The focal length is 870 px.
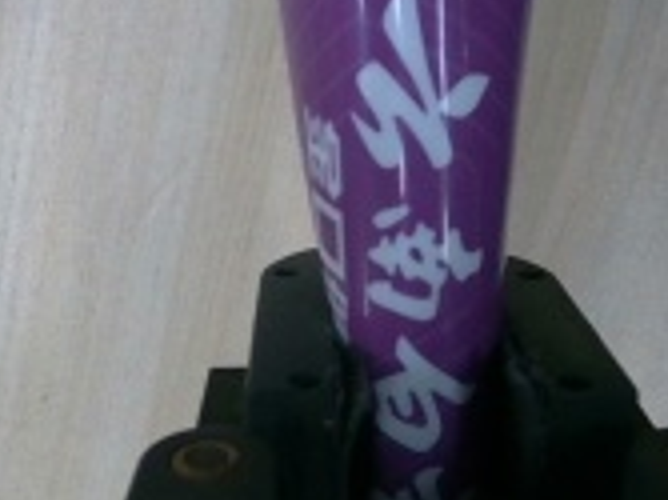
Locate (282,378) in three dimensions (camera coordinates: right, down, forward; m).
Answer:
(-0.004, 0.010, 0.070)

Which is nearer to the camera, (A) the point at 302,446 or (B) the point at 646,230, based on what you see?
(A) the point at 302,446

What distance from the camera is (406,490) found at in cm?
7.0

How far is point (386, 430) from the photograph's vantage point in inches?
2.75

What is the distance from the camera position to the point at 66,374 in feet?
0.505

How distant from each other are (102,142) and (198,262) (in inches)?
1.02

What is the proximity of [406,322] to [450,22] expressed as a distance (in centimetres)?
2.3

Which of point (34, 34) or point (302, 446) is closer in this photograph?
point (302, 446)

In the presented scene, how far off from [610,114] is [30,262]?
10.2 cm

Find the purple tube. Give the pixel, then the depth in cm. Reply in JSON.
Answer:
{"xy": [414, 82], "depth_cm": 6.3}

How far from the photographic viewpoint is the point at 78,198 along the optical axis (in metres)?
0.148

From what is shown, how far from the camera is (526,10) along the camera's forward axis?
0.214 feet

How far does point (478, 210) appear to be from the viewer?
0.066 meters

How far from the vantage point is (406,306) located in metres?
0.067

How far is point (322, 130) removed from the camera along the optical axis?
0.067 metres

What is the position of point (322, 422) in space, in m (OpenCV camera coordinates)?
(-0.001, 0.013, 0.066)

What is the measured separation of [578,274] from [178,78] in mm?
76

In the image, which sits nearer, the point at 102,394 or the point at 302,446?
the point at 302,446
